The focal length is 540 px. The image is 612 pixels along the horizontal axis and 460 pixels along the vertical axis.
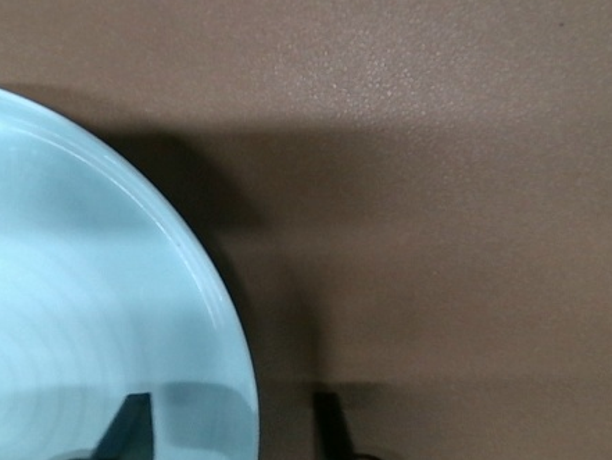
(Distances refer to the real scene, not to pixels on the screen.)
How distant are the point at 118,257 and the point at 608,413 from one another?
15.0 centimetres

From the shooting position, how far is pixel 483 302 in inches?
6.12

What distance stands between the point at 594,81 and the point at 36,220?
15.8 centimetres

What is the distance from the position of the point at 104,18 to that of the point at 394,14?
0.253 feet

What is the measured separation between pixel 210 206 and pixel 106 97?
4.1 centimetres

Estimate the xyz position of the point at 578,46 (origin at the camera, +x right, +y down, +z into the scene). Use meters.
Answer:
(0.070, -0.047, 0.142)

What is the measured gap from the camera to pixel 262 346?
0.160m

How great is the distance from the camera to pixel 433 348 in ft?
0.519

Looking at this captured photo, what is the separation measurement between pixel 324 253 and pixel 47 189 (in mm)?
82

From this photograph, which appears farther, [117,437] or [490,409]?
[490,409]

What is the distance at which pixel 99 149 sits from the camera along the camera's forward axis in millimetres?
140

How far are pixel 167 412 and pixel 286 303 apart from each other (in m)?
0.051

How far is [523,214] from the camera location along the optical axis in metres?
0.151

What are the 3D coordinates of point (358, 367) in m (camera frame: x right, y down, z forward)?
(0.015, 0.041, 0.161)

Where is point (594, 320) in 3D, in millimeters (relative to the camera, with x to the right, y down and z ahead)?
(81, 25, 156)

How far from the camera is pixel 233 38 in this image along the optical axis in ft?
0.463

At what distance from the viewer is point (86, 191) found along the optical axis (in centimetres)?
14.9

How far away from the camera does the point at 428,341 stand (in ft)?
0.519

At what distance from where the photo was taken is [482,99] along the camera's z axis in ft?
0.474

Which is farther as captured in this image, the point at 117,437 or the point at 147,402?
the point at 147,402

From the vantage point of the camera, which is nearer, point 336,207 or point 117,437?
point 117,437
